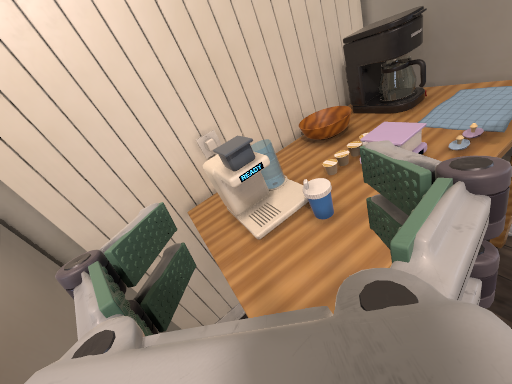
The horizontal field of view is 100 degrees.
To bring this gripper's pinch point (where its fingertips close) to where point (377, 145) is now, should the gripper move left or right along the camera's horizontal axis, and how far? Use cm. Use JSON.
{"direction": "right", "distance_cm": 5.0}

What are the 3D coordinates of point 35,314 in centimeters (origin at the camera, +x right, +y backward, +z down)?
(-55.7, -54.5, 30.9)

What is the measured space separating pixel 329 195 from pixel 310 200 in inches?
1.85

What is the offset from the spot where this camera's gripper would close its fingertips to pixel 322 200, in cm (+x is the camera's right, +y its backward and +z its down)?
(15.6, -39.8, 0.7)

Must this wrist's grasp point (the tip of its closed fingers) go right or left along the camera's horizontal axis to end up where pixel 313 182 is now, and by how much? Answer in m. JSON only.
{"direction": "right", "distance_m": 0.142}

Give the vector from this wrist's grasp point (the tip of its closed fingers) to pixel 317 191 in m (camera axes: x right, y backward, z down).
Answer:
(0.142, -0.392, -0.014)

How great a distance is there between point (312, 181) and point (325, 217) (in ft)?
0.33

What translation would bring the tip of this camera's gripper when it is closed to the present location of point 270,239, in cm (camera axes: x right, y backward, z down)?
(3.3, -45.4, 11.5)

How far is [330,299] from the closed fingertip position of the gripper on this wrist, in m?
0.35

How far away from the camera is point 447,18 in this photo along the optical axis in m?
0.82

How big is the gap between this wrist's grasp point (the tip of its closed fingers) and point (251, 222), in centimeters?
51.8

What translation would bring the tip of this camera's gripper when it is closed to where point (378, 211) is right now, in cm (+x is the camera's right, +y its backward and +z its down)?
(5.5, 2.0, -0.3)

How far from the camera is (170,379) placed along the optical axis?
32 mm

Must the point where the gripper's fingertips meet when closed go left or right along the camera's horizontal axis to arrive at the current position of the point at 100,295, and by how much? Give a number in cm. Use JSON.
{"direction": "left", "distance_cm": 5.0}

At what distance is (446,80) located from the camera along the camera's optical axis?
3.044 feet

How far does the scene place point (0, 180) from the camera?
0.62 meters

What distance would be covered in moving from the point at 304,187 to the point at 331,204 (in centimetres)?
8.0

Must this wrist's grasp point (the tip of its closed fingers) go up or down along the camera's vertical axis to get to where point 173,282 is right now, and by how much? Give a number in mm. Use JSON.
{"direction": "down", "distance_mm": 36}

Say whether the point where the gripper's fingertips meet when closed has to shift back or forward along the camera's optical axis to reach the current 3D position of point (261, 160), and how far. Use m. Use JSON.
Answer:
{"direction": "forward", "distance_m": 0.402}

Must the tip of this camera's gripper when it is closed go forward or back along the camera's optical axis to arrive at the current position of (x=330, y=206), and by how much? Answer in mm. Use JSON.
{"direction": "forward", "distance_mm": 418}
